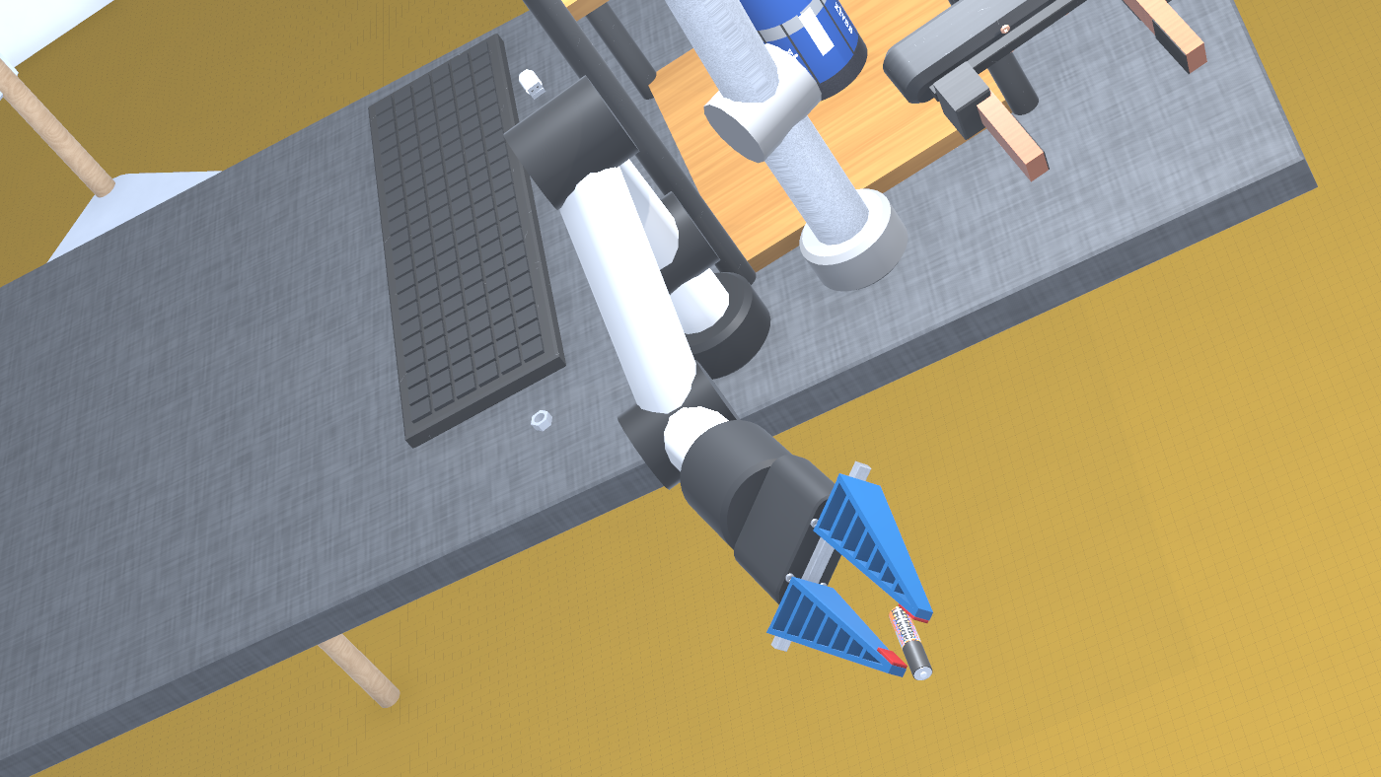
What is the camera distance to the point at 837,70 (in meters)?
1.79

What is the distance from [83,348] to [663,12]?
0.57 m

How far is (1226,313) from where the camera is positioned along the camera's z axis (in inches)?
102.59

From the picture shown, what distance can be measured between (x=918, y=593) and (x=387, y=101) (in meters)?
0.96

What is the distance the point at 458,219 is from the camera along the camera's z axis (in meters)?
1.93

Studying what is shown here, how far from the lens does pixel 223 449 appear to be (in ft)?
6.30

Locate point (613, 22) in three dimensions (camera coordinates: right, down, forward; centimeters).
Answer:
(-5.9, -27.8, 189.1)

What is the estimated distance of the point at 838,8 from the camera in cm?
178.4

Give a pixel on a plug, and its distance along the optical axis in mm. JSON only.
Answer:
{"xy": [531, 84], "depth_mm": 2022}

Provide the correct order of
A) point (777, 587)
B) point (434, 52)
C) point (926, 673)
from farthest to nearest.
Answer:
point (434, 52)
point (777, 587)
point (926, 673)

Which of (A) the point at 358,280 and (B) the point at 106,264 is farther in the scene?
(B) the point at 106,264

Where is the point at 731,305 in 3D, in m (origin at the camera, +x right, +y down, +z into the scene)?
(0.027, -0.056, 1.670)

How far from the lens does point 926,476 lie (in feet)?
8.76

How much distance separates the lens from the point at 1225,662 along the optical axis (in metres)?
2.32

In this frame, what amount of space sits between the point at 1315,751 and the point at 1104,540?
355 mm

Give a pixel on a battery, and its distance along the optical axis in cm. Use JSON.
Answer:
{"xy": [910, 644], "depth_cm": 127.3}

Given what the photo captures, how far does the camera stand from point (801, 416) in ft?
5.42

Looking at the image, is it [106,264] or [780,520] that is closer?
[780,520]

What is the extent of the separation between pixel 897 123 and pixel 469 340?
35.2 centimetres
